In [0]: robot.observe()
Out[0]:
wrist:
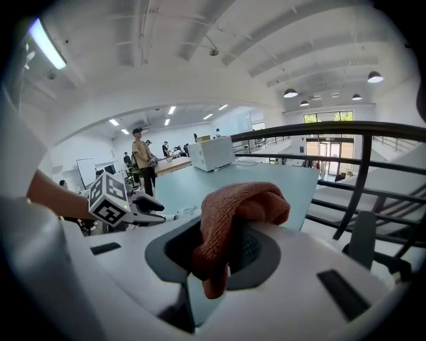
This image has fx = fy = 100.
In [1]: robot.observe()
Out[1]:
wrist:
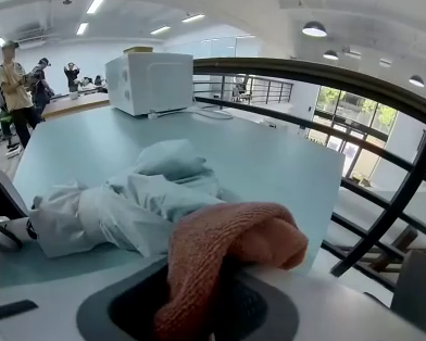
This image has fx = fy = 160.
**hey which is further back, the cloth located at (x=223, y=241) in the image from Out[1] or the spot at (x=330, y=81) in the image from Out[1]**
spot at (x=330, y=81) in the image from Out[1]

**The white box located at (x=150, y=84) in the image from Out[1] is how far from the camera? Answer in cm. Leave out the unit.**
56

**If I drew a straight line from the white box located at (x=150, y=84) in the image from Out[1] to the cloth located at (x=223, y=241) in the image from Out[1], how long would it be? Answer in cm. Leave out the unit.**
66

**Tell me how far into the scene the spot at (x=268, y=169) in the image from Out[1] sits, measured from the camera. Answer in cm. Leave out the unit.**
34

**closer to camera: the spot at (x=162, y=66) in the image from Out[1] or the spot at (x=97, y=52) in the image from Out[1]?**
spot at (x=162, y=66) in the image from Out[1]

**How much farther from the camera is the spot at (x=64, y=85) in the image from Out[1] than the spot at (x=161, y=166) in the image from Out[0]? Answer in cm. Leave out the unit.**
178

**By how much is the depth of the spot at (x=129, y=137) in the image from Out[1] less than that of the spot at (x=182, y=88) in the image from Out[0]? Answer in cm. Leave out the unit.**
188

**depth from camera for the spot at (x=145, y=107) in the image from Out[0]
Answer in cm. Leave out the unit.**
194

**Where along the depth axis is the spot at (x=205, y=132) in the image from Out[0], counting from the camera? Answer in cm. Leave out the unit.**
563

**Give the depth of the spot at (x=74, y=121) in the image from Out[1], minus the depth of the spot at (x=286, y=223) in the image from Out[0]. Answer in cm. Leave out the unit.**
36

